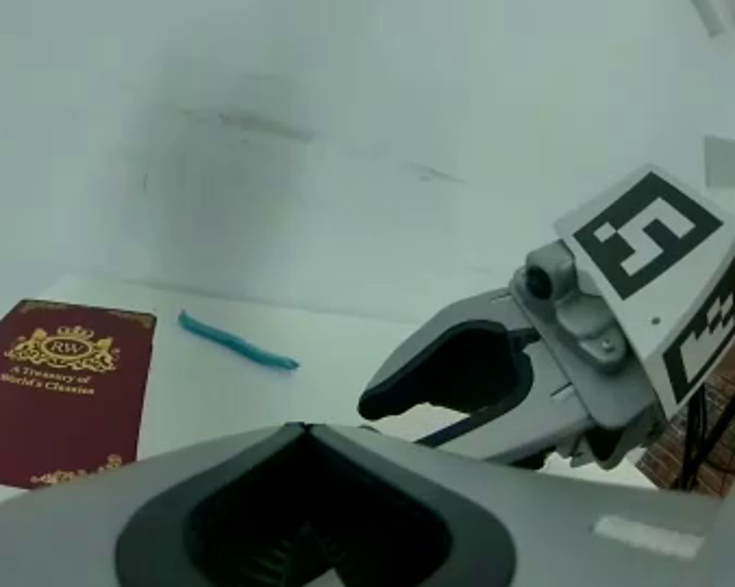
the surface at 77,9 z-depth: 24 centimeters
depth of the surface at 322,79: 43 centimeters
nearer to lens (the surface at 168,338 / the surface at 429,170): the surface at 168,338
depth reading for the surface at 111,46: 29 centimeters
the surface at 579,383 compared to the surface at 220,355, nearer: the surface at 579,383
